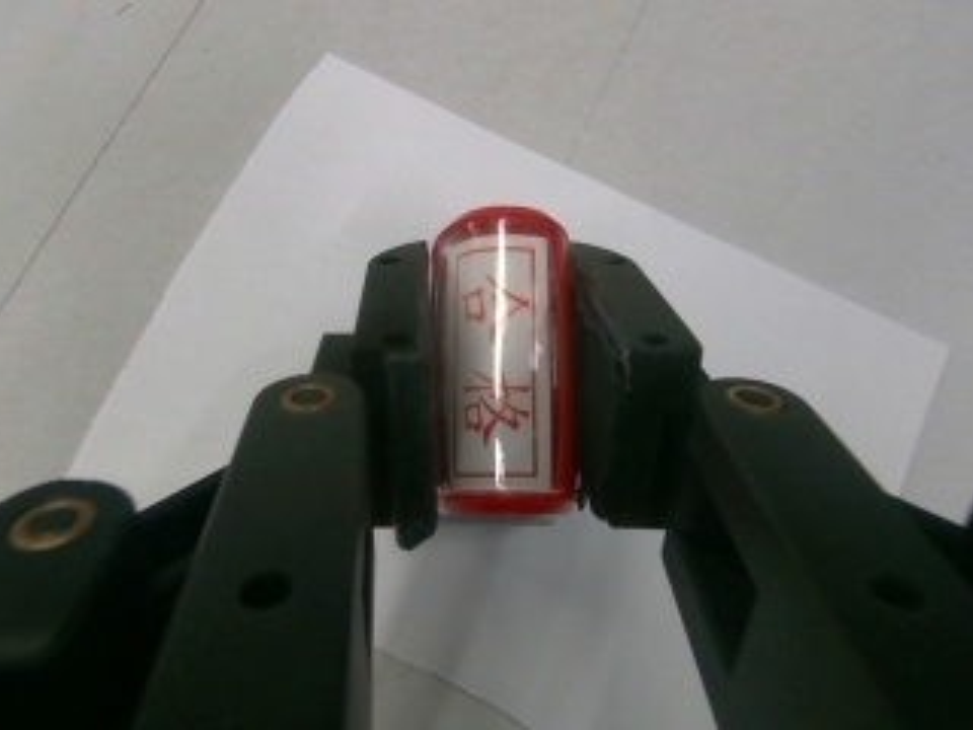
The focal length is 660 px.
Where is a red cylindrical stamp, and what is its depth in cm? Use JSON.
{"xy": [500, 266], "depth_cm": 10.4}
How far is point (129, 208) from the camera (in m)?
0.14
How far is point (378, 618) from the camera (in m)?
0.12
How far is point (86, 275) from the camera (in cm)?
13.5
